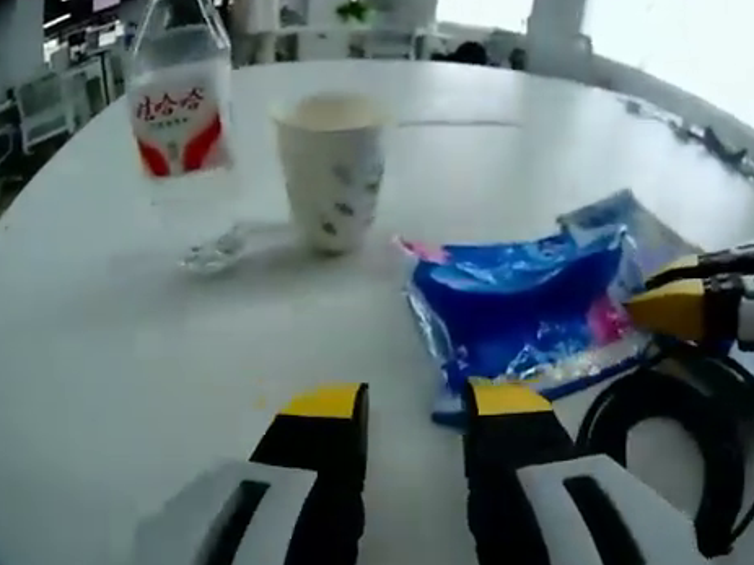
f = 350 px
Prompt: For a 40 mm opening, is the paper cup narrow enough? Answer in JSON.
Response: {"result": false}

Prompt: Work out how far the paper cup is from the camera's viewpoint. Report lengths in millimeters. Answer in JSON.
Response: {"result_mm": 158}

